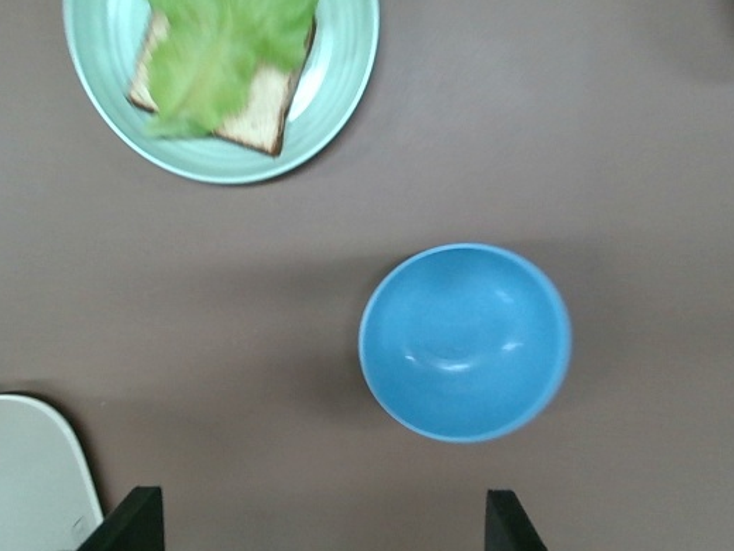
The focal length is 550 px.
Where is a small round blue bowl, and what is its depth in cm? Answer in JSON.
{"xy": [465, 329], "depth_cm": 39.3}
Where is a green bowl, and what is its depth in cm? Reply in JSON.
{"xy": [105, 6], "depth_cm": 35.6}
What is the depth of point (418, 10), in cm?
36.2
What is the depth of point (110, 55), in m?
0.362
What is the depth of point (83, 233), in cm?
40.1
